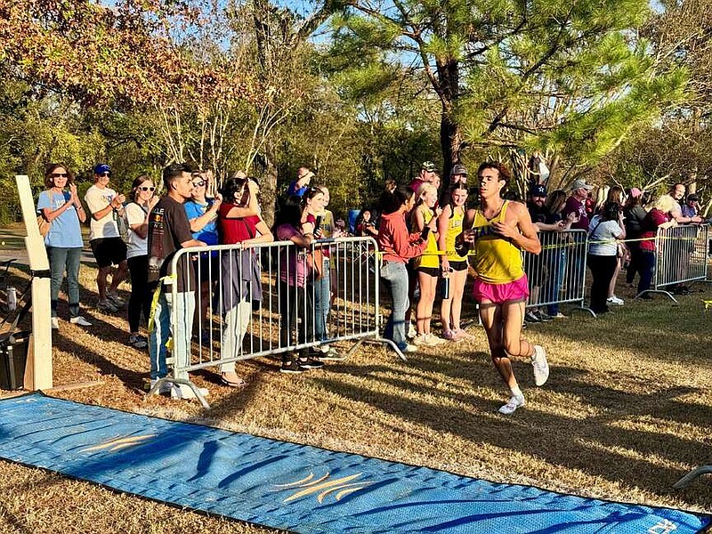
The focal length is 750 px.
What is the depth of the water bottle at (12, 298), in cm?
1052.3
